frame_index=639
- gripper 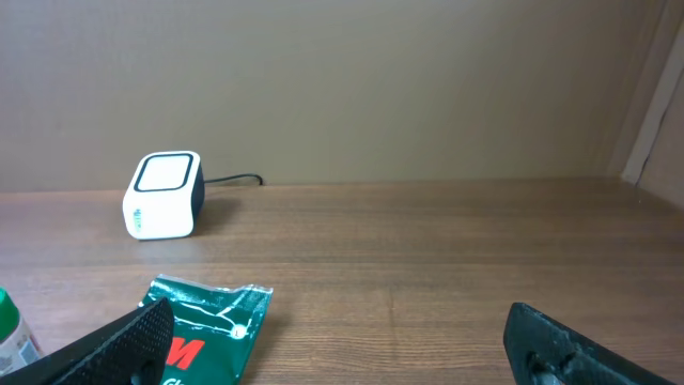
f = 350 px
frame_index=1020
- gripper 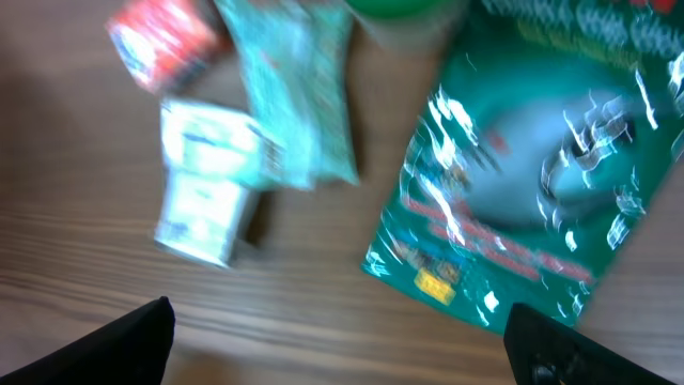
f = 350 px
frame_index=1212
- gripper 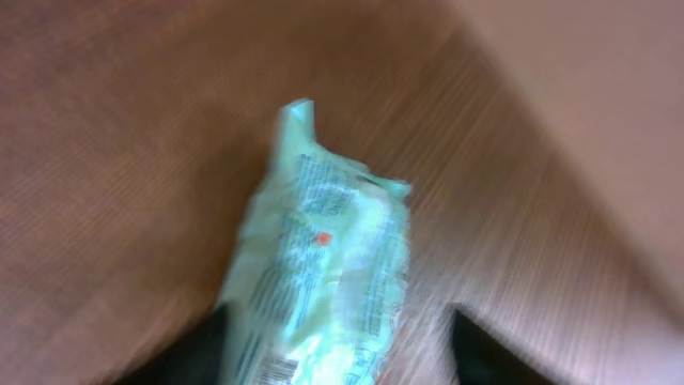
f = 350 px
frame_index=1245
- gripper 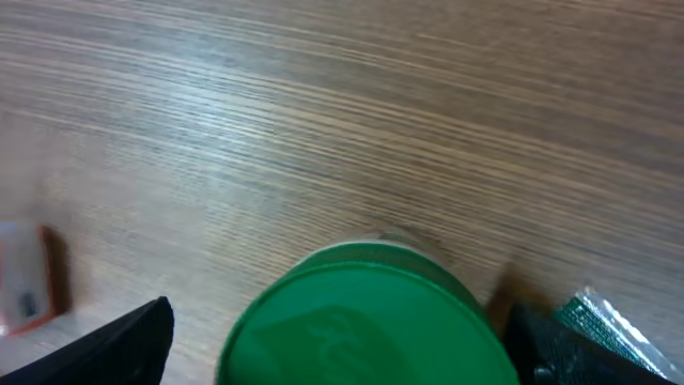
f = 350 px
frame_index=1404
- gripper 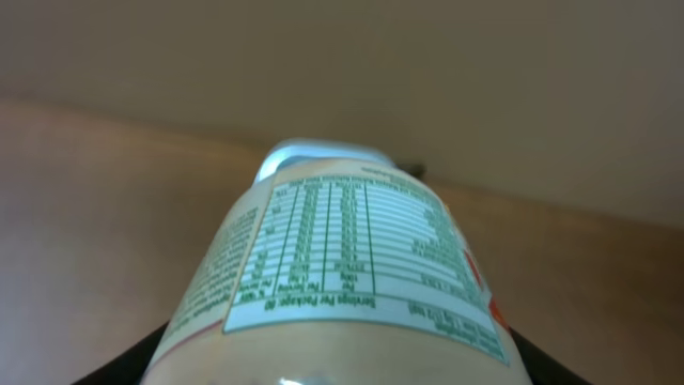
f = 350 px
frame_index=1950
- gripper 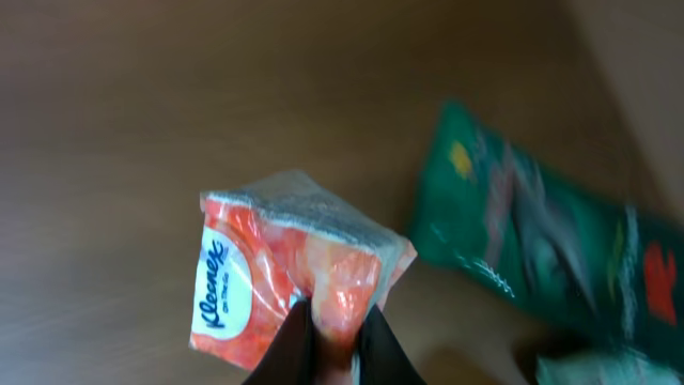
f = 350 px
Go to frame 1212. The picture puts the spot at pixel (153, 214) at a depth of 6 inches.
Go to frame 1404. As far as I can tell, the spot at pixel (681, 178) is 13 inches from the camera.
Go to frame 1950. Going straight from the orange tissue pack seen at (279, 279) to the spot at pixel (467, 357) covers 10 inches.
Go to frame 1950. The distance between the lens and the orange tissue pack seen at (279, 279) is 4 inches.
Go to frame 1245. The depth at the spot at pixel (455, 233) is 6 inches.
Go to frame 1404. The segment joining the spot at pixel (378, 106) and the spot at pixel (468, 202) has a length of 6 inches.
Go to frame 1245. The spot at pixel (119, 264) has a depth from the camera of 7 inches.
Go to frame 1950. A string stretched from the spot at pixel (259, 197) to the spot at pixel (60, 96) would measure 10 inches.
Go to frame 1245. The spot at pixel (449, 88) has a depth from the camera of 6 inches.
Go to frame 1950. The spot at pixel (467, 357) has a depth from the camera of 11 inches.
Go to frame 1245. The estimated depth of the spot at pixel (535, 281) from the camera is 6 inches.
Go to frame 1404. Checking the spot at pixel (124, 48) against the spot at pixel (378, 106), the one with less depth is the spot at pixel (124, 48).
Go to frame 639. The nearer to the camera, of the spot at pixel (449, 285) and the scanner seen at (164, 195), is the spot at pixel (449, 285).
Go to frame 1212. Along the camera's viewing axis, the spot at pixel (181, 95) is 6 inches out.
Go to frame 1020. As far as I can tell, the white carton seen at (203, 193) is 10 inches from the camera.
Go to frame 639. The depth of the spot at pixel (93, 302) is 14 inches.
